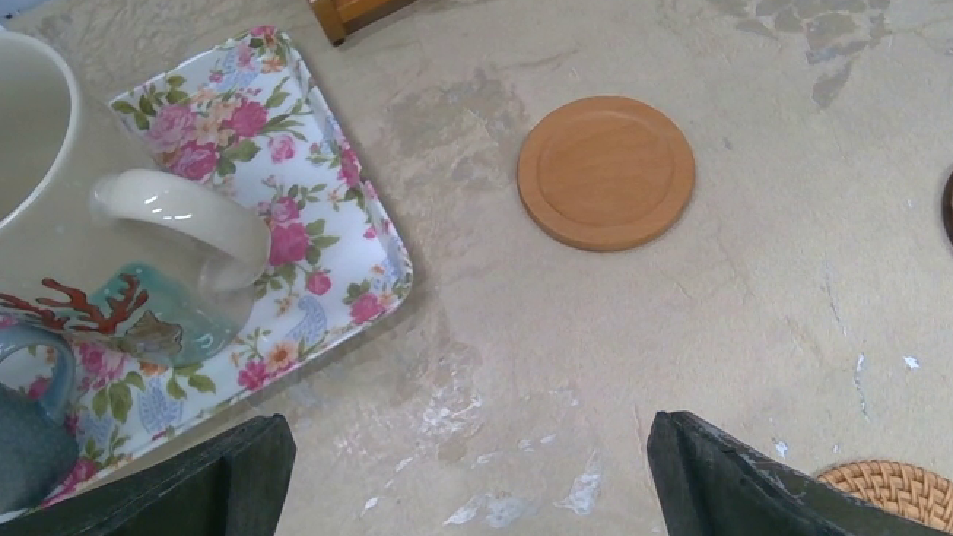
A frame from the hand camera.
What's the straight-line gap from fingertip to the cup near 38,228? Reply in plain English.
Answer: 15.7 cm.
How much do the fingers need to go left or right to get in line with the floral tray near 231,119? Reply in plain English.
Answer: Probably 15.4 cm to the left.
How far ahead of your fingertips is the floral tray near 231,119, counting only the way the gripper faces? Reply in plain English.
Answer: Around 25.6 cm to go.
